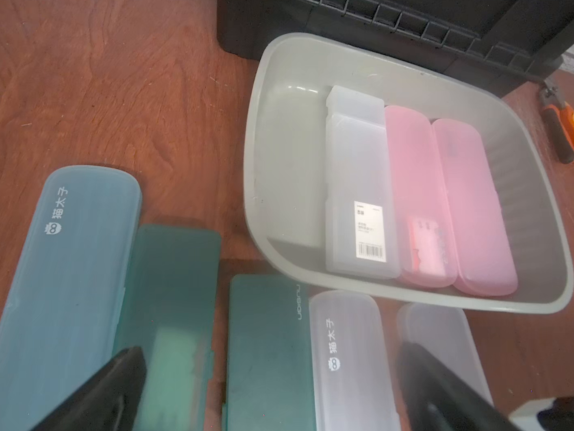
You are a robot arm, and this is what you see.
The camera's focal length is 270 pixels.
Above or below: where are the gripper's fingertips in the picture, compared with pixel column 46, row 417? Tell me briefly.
The gripper's fingertips appear above pixel column 46, row 417 in the picture.

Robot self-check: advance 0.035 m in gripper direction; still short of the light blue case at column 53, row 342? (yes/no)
yes

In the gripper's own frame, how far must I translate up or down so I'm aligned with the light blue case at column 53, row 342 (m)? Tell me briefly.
Move the gripper 0.083 m down.

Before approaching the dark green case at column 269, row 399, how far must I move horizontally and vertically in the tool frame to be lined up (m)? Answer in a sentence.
It's 0.003 m left and 0.129 m down in the gripper's frame.

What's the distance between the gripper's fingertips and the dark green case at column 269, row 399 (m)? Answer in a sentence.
The dark green case at column 269, row 399 lies roughly 0.141 m from the fingertips.

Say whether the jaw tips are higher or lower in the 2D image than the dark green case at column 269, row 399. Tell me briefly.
The jaw tips are higher in the 2D image.

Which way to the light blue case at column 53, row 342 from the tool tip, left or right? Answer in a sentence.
Measured against the claw, the light blue case at column 53, row 342 lies left.

